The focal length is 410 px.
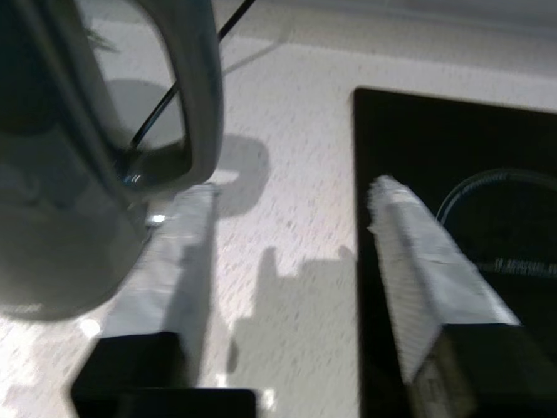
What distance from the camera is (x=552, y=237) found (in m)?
0.372

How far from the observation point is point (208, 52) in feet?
0.516

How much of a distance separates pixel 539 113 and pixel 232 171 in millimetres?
333

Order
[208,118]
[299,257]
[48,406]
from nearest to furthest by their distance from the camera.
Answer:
[208,118] → [48,406] → [299,257]

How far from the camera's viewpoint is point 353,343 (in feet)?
1.007

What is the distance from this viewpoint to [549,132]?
43.2 centimetres

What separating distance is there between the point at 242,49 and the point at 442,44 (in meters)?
0.214

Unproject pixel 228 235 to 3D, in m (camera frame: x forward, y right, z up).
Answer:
(0.335, -0.042, -0.022)

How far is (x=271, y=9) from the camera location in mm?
423

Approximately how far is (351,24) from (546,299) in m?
0.317

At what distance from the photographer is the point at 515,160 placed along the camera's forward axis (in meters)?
0.409

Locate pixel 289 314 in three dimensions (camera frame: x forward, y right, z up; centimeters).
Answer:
(31.1, 0.8, -8.0)

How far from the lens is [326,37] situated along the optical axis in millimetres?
440

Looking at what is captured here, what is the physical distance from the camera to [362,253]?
1.115ft

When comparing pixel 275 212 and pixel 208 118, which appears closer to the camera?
pixel 208 118

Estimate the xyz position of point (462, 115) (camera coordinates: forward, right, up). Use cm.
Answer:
(42.6, 18.7, 9.5)

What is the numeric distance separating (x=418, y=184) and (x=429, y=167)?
0.081 feet

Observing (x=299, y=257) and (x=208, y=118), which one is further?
(x=299, y=257)

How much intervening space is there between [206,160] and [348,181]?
0.655 ft

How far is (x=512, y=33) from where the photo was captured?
447 millimetres

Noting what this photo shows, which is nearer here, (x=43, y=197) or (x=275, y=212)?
(x=43, y=197)

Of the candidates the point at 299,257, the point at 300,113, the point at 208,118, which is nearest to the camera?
the point at 208,118

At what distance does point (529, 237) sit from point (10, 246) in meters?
0.395
